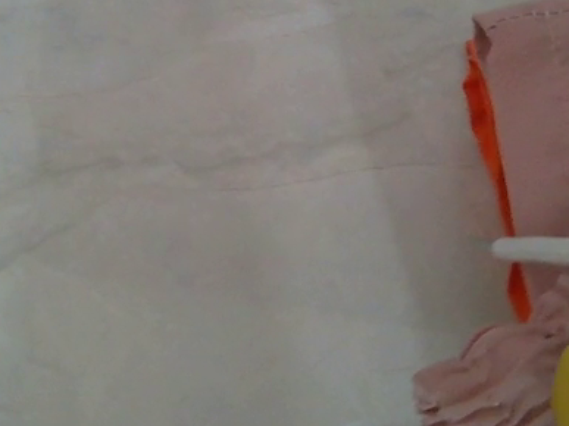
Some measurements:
When you look at this picture and think about how far things are from the camera, which would you say is nearer, the surface at column 328, row 105 or the surface at column 428, row 309? the surface at column 428, row 309
Based on this photo, what's the distance between the surface at column 381, row 285 and the surface at column 115, row 373? Round it. approximately 9 cm
Check if the surface at column 115, row 373 is closer to camera than the surface at column 59, row 201. Return a boolean. true
